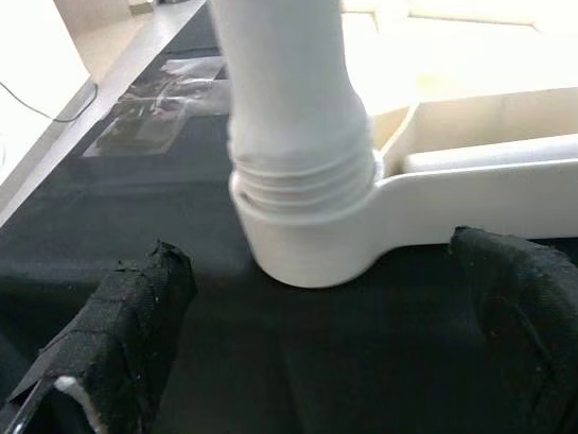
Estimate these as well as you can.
1. What's the range from the camera to the point at 21,408?
I'd estimate 5.6 cm.
2. How far into the scene is the point at 151,324, counting from the camera?
Around 7.7 cm.
3. Estimate the camera's range to the point at 333,39.
13.3 cm from the camera.
